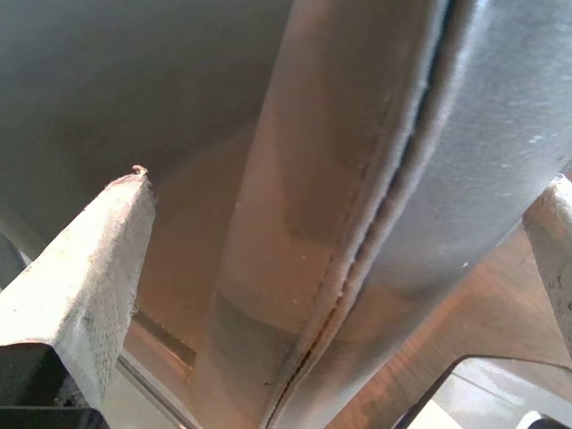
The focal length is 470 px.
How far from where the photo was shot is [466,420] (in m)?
0.54

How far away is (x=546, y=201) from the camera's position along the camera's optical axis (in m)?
0.11

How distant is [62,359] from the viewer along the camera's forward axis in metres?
0.08

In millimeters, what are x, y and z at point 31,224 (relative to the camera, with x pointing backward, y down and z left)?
(-257, 5, 138)

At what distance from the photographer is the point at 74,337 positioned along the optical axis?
0.08m

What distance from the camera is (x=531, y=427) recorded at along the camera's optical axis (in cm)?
54.0

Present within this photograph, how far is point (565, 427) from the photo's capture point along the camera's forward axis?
54.2cm

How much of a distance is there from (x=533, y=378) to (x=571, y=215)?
0.57 meters

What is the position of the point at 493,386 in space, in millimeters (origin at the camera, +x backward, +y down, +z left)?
(-558, 206, -249)

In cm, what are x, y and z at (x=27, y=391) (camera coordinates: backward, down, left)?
(-7.1, 2.7, 3.9)

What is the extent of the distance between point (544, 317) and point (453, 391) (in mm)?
463

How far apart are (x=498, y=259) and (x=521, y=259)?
6.0cm

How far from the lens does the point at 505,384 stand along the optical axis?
561 mm

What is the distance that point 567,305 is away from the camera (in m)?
0.10

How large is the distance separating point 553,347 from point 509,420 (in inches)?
15.78

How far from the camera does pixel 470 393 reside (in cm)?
55.1
